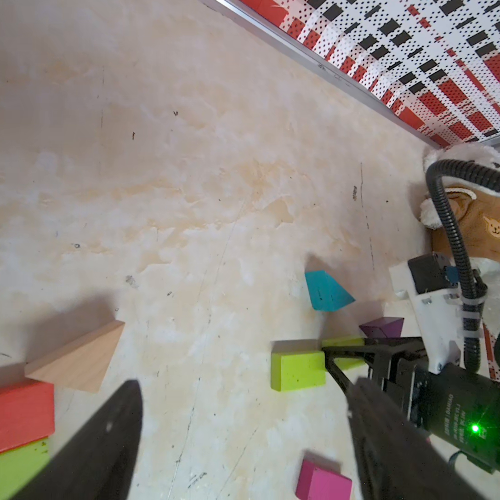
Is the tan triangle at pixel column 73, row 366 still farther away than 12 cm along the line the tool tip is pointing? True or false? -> false
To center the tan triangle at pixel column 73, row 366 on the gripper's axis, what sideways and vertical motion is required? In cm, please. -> left 10.1 cm, down 6.6 cm
